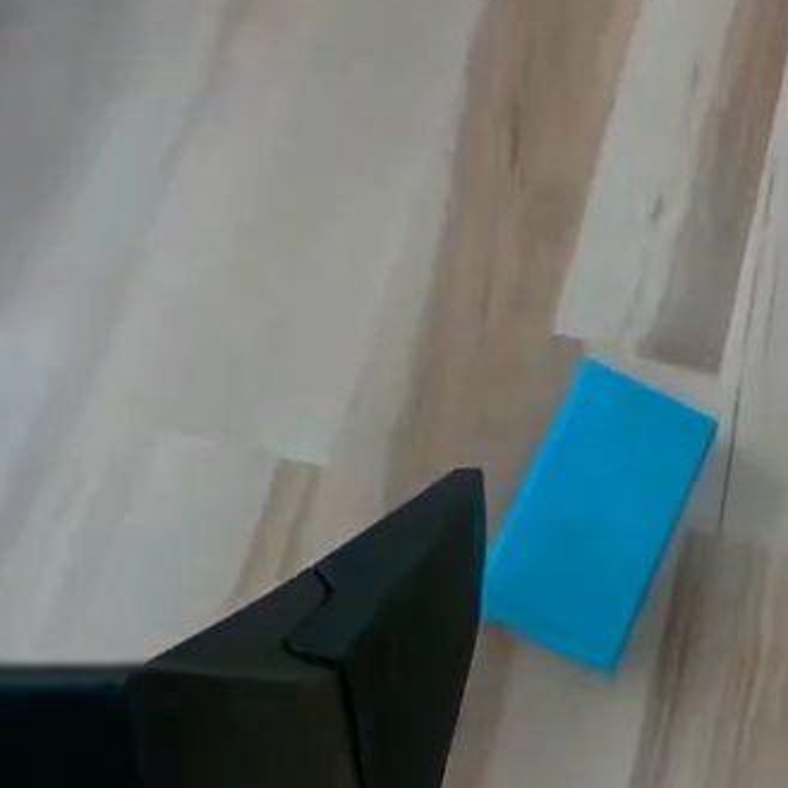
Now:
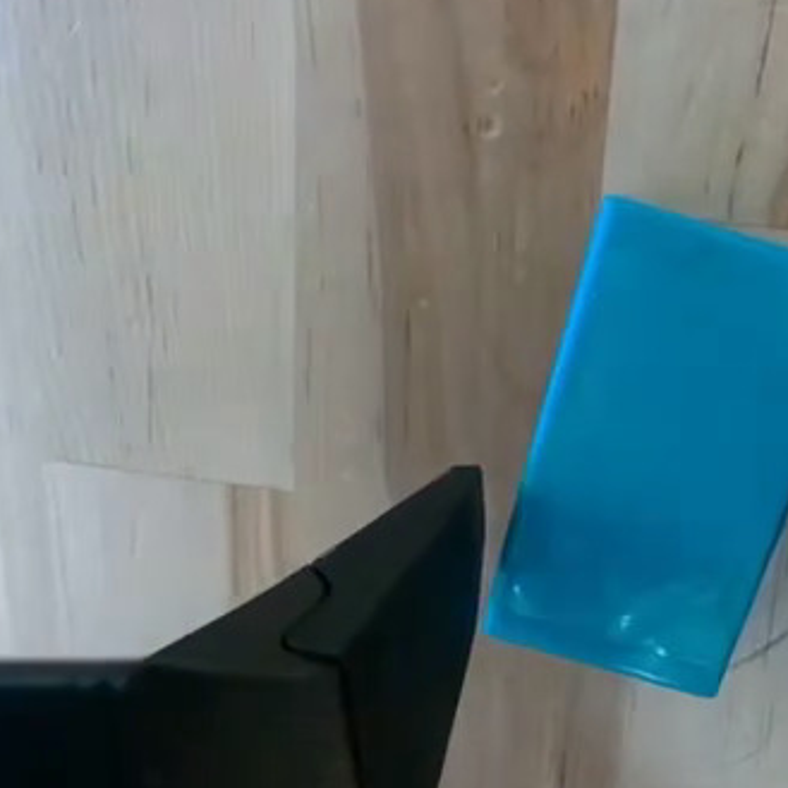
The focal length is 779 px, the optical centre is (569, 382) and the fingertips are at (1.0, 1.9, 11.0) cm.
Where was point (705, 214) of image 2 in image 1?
[622, 364]
